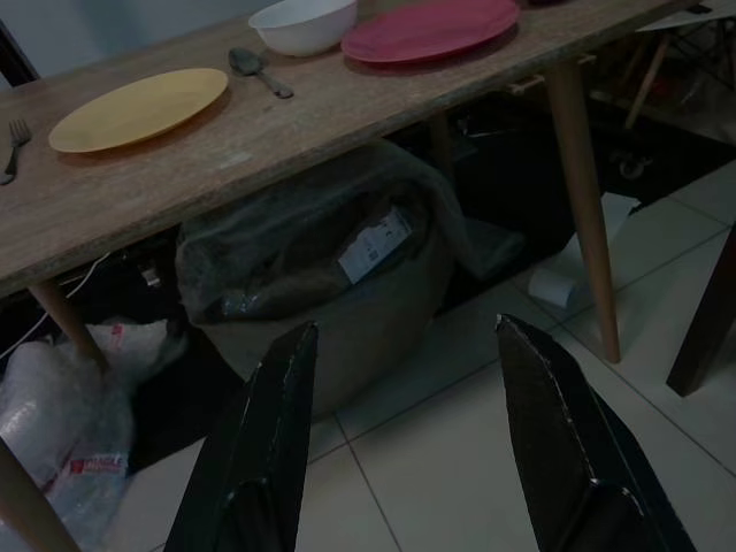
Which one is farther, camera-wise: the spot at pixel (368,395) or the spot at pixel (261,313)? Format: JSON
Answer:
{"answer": "spot at pixel (368,395)"}
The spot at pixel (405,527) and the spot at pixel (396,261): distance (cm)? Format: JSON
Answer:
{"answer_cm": 43.3}
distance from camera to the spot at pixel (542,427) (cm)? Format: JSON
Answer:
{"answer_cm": 8.3}
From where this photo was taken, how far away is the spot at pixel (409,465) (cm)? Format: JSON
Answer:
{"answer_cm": 82.8}
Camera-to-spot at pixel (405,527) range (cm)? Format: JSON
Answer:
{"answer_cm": 75.9}
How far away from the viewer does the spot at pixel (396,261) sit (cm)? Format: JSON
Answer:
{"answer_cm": 72.8}
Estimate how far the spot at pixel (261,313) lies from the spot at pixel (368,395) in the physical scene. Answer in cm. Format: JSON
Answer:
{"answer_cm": 34.3}
